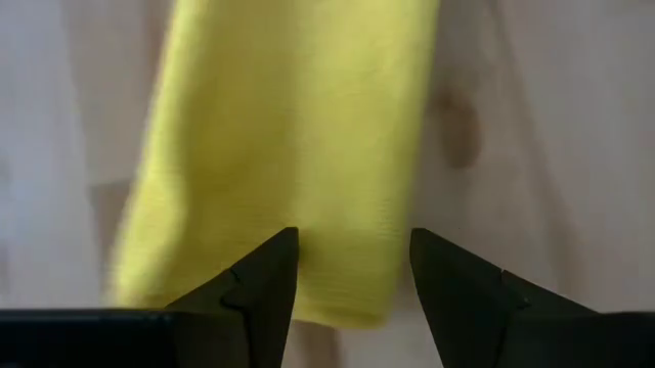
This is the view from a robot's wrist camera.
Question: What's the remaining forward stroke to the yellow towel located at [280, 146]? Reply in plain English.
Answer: The forward offset of the yellow towel from the gripper's fingertips along the tool axis is 22mm.

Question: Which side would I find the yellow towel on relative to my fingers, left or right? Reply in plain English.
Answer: To line up with the yellow towel, the gripper must shift left.

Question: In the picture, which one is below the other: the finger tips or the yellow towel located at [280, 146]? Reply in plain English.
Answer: In the picture, the finger tips are below the yellow towel located at [280, 146].

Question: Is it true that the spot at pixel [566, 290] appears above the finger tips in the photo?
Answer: No.

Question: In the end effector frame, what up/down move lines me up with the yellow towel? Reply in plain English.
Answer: In the wrist view, the vertical jog that puts the tool tip in line with the yellow towel is 28mm up.

